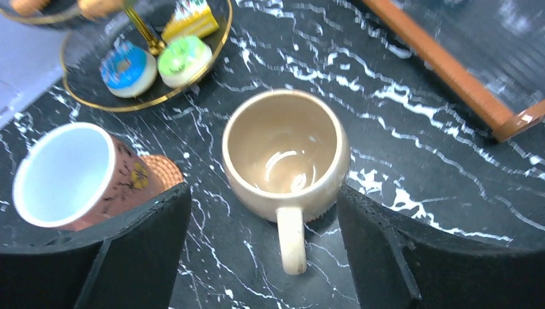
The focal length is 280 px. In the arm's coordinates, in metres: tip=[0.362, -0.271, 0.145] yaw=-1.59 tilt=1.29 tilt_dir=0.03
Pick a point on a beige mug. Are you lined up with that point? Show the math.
Beige mug: pixel (285, 143)
Going straight down, the gripper lands at: (274, 207)
Error right in the picture ≈ 0.003 m
Error up in the picture ≈ 0.077 m
Picture right, in the arm's axes = (cos(yaw), sin(yaw)) = (cos(-1.59), sin(-1.59)) = (-0.019, -1.000)
Picture up, in the arm's axes = (-sin(yaw), cos(yaw)) = (1.000, -0.019)
Move = error right × picture right + error up × picture up = 0.003 × (-0.019, -1.000) + 0.077 × (1.000, -0.019) = (0.077, -0.004) m
Target = tip + move = (0.362, -0.271) + (0.077, -0.004) = (0.439, -0.275) m
Distance to move = √(0.077² + (-0.004)²) = 0.077 m
Lined up (within 0.02 m)? 0.077 ≥ 0.02, so no
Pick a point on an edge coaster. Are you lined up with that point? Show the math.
Edge coaster: pixel (165, 168)
Going straight down, the gripper lands at: (274, 207)
Error right in the picture ≈ -0.135 m
Error up in the picture ≈ 0.069 m
Picture right, in the arm's axes = (cos(yaw), sin(yaw)) = (cos(-1.59), sin(-1.59)) = (-0.019, -1.000)
Picture up, in the arm's axes = (-sin(yaw), cos(yaw)) = (1.000, -0.019)
Move = error right × picture right + error up × picture up = -0.135 × (-0.019, -1.000) + 0.069 × (1.000, -0.019) = (0.072, 0.134) m
Target = tip + move = (0.362, -0.271) + (0.072, 0.134) = (0.434, -0.137) m
Distance to move = √(0.072² + 0.134²) = 0.152 m
Lined up (within 0.02 m)? 0.152 ≥ 0.02, so no
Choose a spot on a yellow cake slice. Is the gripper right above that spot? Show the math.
Yellow cake slice: pixel (191, 22)
Going straight down, the gripper lands at: (274, 207)
Error right in the picture ≈ -0.112 m
Error up in the picture ≈ 0.256 m
Picture right, in the arm's axes = (cos(yaw), sin(yaw)) = (cos(-1.59), sin(-1.59)) = (-0.019, -1.000)
Picture up, in the arm's axes = (-sin(yaw), cos(yaw)) = (1.000, -0.019)
Move = error right × picture right + error up × picture up = -0.112 × (-0.019, -1.000) + 0.256 × (1.000, -0.019) = (0.258, 0.107) m
Target = tip + move = (0.362, -0.271) + (0.258, 0.107) = (0.620, -0.164) m
Distance to move = √(0.258² + 0.107²) = 0.279 m
Lined up (within 0.02 m)? 0.279 ≥ 0.02, so no
